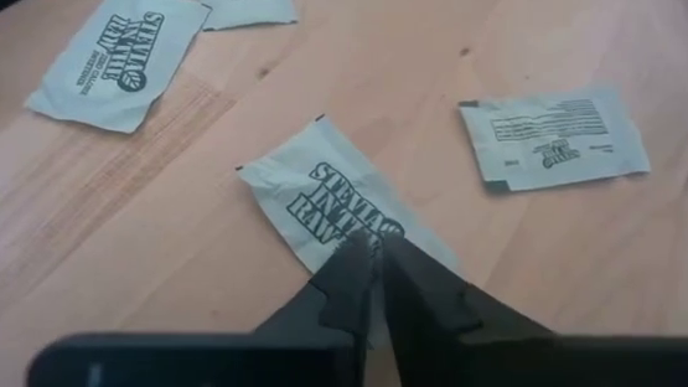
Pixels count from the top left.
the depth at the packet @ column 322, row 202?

The packet @ column 322, row 202 sits about 88 mm away.

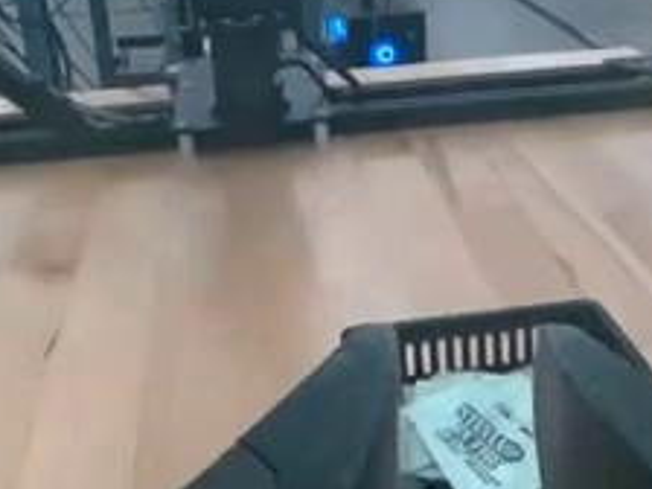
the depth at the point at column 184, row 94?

The point at column 184, row 94 sits about 777 mm away.

